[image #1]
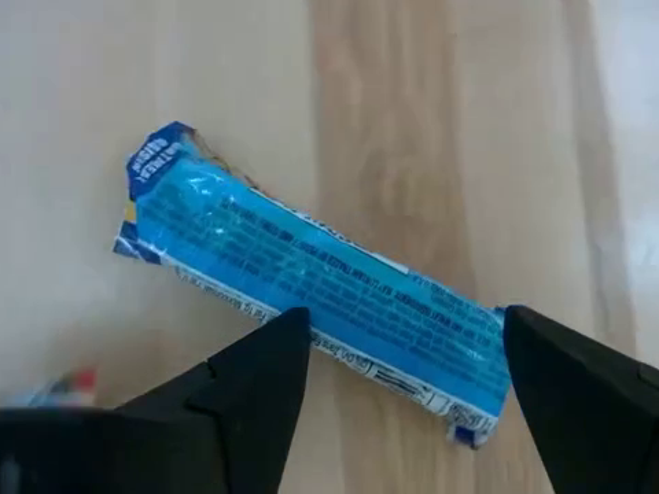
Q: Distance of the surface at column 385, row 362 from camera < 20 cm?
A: Yep.
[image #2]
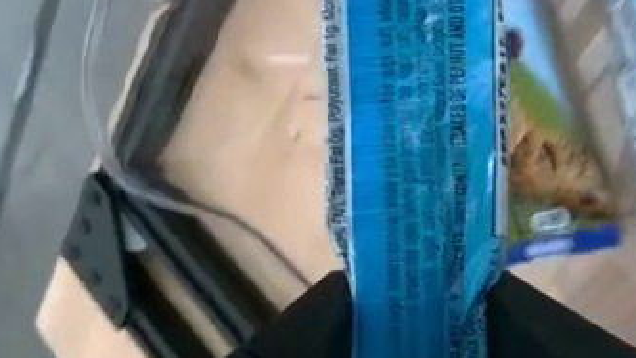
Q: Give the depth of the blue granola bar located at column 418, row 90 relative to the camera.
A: The distance from the camera to the blue granola bar located at column 418, row 90 is 9.2 cm.
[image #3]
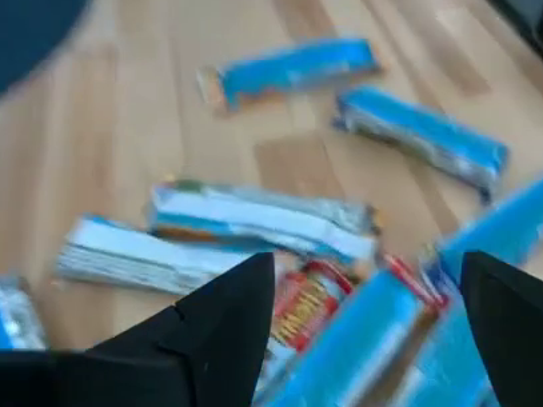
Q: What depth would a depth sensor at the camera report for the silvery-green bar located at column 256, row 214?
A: The camera sees the silvery-green bar located at column 256, row 214 at a depth of 23.4 cm.
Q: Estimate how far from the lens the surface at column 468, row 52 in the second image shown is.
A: The surface at column 468, row 52 in the second image shown lies at roughly 9.1 cm from the camera.
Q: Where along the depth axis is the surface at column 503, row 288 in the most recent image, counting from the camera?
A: The z-distance from the camera to the surface at column 503, row 288 in the most recent image is 7.9 cm.
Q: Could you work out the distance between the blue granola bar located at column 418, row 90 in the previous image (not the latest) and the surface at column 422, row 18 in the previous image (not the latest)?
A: Going straight from the blue granola bar located at column 418, row 90 in the previous image (not the latest) to the surface at column 422, row 18 in the previous image (not the latest) covers 1.1 cm.
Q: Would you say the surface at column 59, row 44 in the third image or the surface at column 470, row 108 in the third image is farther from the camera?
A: Of the surface at column 59, row 44 in the third image and the surface at column 470, row 108 in the third image, the one sitting further away is the surface at column 59, row 44 in the third image.
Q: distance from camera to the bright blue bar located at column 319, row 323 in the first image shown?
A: From where the picture was taken, the bright blue bar located at column 319, row 323 in the first image shown is about 11.0 cm away.
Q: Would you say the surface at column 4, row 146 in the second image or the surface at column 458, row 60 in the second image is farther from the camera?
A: Ranking the surface at column 4, row 146 in the second image and the surface at column 458, row 60 in the second image by depth, the farther comes out as the surface at column 4, row 146 in the second image.
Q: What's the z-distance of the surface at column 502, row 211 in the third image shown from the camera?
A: The surface at column 502, row 211 in the third image shown is at a depth of 21.5 cm.
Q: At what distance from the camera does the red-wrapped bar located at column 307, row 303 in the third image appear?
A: The z-distance from the camera to the red-wrapped bar located at column 307, row 303 in the third image is 20.4 cm.
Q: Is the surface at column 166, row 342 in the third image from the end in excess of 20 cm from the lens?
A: Nope.
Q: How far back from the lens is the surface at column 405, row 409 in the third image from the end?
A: The surface at column 405, row 409 in the third image from the end has a depth from the camera of 13.0 cm.
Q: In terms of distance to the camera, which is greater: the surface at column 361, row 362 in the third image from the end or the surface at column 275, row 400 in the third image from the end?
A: From the camera's viewpoint, the farther of the surface at column 361, row 362 in the third image from the end and the surface at column 275, row 400 in the third image from the end is the surface at column 361, row 362 in the third image from the end.
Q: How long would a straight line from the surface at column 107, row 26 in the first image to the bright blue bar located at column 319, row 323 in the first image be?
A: Measured point to point, the surface at column 107, row 26 in the first image and the bright blue bar located at column 319, row 323 in the first image are 9.9 cm apart.
